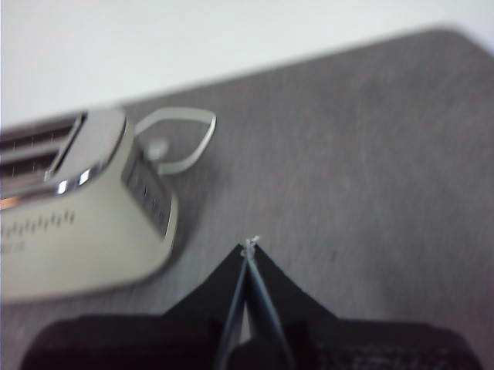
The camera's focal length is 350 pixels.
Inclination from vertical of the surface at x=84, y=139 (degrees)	88 deg
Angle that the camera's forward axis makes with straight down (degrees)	47 deg
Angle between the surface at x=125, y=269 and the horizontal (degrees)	89 deg
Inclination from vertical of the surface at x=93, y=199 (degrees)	0 deg
